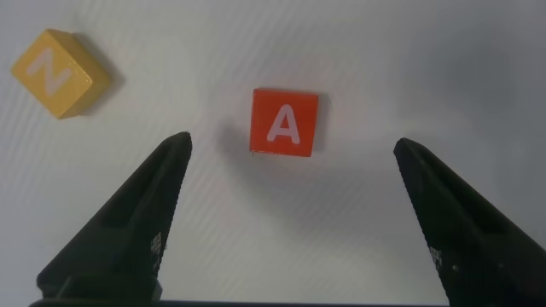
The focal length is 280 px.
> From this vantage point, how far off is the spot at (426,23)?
5.1 in
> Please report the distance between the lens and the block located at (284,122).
5.0 in
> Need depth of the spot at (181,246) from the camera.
6.6 in
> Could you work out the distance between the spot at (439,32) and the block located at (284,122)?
3.3 in
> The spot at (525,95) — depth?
5.3 in
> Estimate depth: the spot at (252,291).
6.9 in
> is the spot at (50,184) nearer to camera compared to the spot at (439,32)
No
